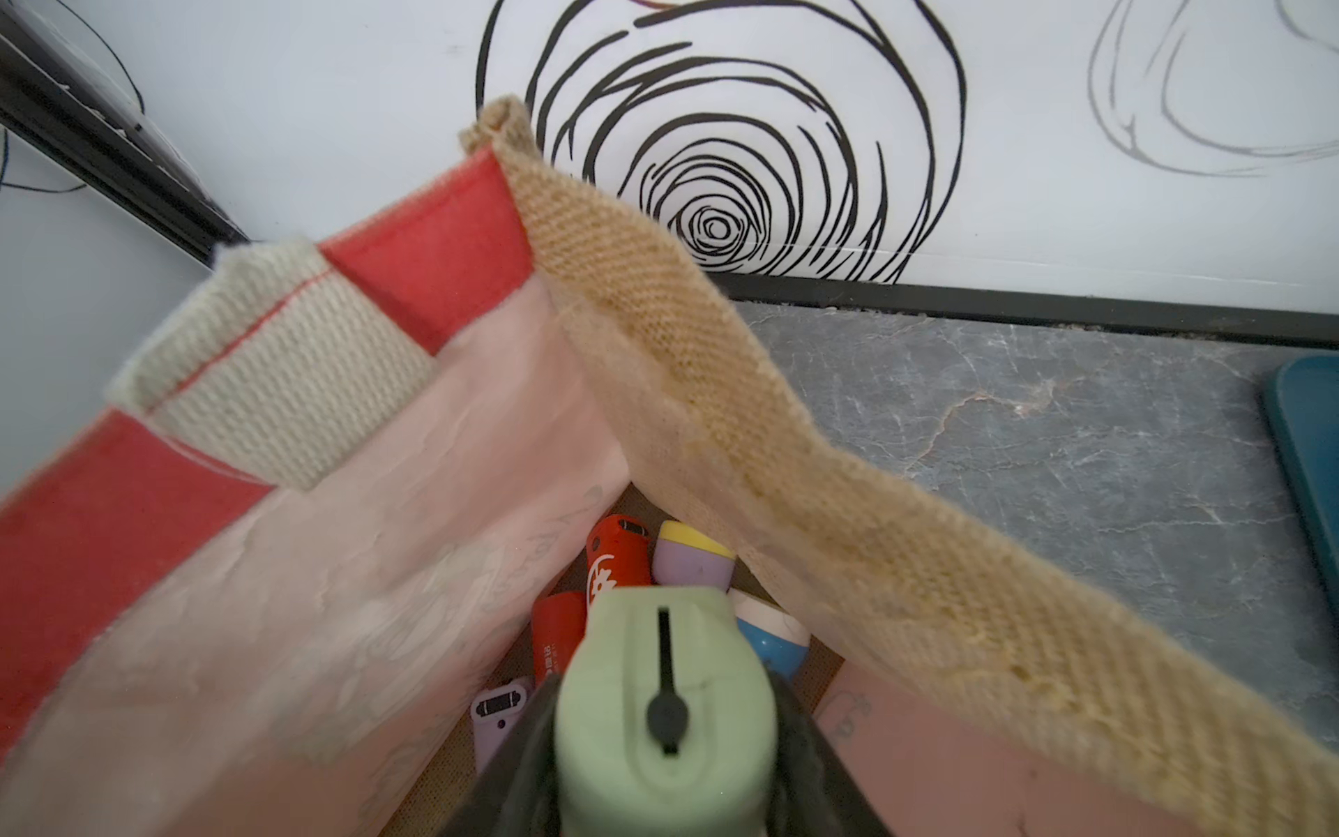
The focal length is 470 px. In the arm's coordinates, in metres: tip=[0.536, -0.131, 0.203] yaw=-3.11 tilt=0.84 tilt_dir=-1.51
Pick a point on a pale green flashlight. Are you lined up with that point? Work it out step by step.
Pale green flashlight: pixel (655, 782)
Where the gripper would land if it went straight down: (665, 687)
Offset right in the image ≈ 0.000 m
Offset up in the image ≈ -0.008 m
Image right, in the arm's axes = (cos(yaw), sin(yaw)) = (cos(-3.11), sin(-3.11)) = (-1.000, -0.032)
Image up, in the arm's axes = (-sin(yaw), cos(yaw)) = (0.032, -1.000)
Move = offset right × image right + offset up × image up = 0.000 × (-1.000, -0.032) + (-0.008) × (0.032, -1.000) = (0.000, 0.008) m
Goal = tip + move = (0.536, -0.131) + (0.000, 0.008) = (0.536, -0.123) m
Length of the move = √(0.000² + 0.008²) = 0.008 m
Lined up (within 0.02 m)? 0.008 < 0.02, so yes
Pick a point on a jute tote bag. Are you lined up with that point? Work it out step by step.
Jute tote bag: pixel (725, 347)
Where the gripper would land if it went straight down: (665, 687)
Offset right in the image ≈ 0.012 m
Offset up in the image ≈ 0.051 m
Image right, in the arm's axes = (cos(yaw), sin(yaw)) = (cos(-3.11), sin(-3.11)) = (-1.000, -0.032)
Image up, in the arm's axes = (-sin(yaw), cos(yaw)) = (0.032, -1.000)
Move = offset right × image right + offset up × image up = 0.012 × (-1.000, -0.032) + 0.051 × (0.032, -1.000) = (-0.010, -0.051) m
Goal = tip + move = (0.536, -0.131) + (-0.010, -0.051) = (0.526, -0.182) m
Length of the move = √((-0.010)² + (-0.051)²) = 0.052 m
Lined up (within 0.02 m)? 0.052 ≥ 0.02, so no
